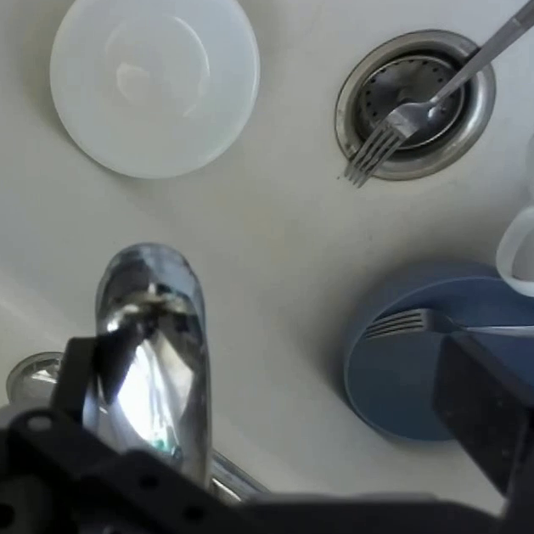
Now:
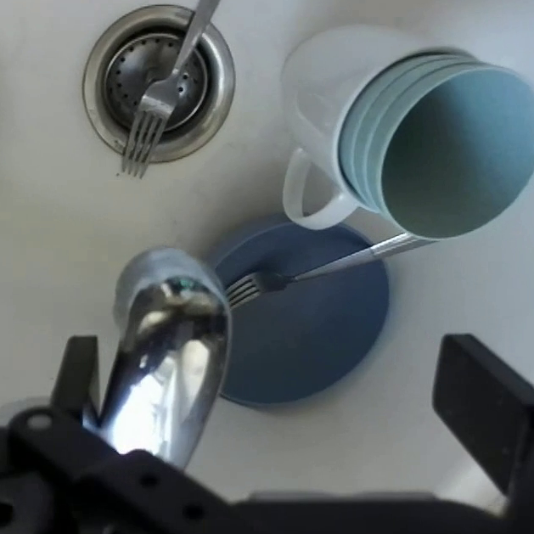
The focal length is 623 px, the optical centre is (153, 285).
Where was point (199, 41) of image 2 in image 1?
[472, 76]
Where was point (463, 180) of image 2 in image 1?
out of view
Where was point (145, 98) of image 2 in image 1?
[393, 114]
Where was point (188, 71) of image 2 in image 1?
[443, 100]
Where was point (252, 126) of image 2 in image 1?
[484, 172]
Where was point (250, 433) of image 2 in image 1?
[369, 454]
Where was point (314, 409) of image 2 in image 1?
[432, 453]
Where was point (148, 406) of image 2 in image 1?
moved
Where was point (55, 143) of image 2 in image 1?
[295, 130]
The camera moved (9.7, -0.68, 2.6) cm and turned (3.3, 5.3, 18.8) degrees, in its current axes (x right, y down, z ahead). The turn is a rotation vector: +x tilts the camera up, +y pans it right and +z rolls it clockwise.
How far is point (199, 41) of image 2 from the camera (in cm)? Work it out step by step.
Same point in image 1: (472, 76)
Lens distortion: small
With the camera's turn undone = (472, 76) rotated by (-3.3, -5.3, -18.8) degrees = (325, 45)
Parallax in x = 325 - 199 = 126 px
Pixels from centre = 325 - 153 = 172 px
Depth = (focal length · move right - pixels from centre · move ahead) / parallax = (623 · 9.7 - 172 · 2.6) / 126 = (6043.1 - 447.2) / 126 = 5595.9 / 126 = 44.4 cm
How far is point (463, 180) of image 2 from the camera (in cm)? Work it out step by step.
Same point in image 1: out of view, so can't triangulate
Estimated depth ≈ 35.0 cm
